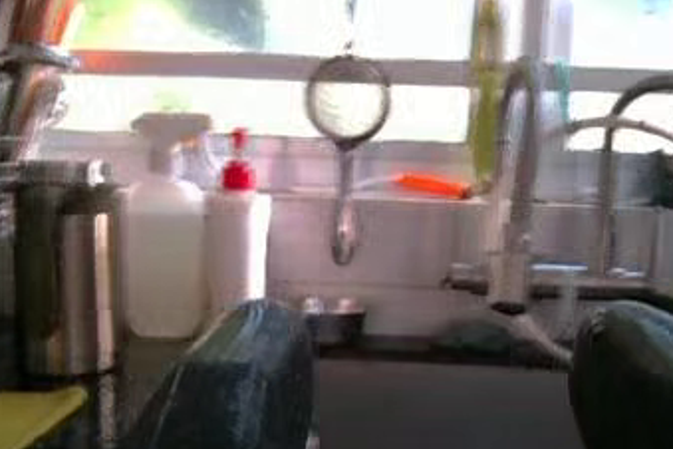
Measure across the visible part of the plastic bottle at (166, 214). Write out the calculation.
Physical size: about 19.4 cm
Edge pixels: (164, 336), (169, 114)
Size in the image = sqrt((169 - 164)^2 + (336 - 114)^2) = 222 px
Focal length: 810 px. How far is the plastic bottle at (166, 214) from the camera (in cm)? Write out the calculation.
Depth = focal length * physical size / size in the image = 810 * 19.4 / 222 = 70.8 cm
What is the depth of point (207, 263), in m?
0.688
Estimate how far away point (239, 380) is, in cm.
7.3
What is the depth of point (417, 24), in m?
0.764
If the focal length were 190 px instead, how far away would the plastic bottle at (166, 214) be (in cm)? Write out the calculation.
Depth = focal length * physical size / size in the image = 190 * 19.4 / 222 = 16.6 cm
